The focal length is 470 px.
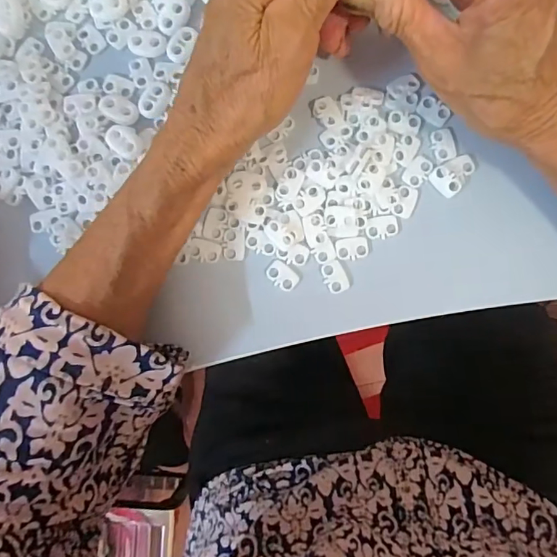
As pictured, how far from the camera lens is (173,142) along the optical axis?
21.0 cm

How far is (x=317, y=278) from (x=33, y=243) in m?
0.164

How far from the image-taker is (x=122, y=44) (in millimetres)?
272

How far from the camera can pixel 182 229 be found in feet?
0.767

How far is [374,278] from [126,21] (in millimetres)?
210

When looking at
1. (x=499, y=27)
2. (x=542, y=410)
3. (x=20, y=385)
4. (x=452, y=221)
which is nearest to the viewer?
(x=499, y=27)

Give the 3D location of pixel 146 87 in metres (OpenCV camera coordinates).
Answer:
(-0.077, -0.112, 0.271)

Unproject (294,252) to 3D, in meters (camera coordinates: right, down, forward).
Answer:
(0.010, -0.016, 0.268)

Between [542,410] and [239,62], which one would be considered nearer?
[239,62]

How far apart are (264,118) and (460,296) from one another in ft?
0.483

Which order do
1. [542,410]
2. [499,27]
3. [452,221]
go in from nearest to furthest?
[499,27] → [452,221] → [542,410]

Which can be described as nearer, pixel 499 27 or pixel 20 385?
pixel 499 27

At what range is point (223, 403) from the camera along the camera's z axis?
1.534 ft

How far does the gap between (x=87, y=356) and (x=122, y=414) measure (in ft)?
0.158

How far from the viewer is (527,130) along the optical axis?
20.3 centimetres

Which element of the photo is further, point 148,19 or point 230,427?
point 230,427

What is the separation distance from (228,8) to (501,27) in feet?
0.366

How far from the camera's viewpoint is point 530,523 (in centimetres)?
32.5

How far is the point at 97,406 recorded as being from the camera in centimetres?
24.2

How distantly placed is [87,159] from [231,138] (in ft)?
0.352

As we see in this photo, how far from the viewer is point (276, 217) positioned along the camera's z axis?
0.266m

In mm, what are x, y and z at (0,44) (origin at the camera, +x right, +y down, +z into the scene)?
(-162, -138, 273)

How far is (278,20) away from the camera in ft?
0.606
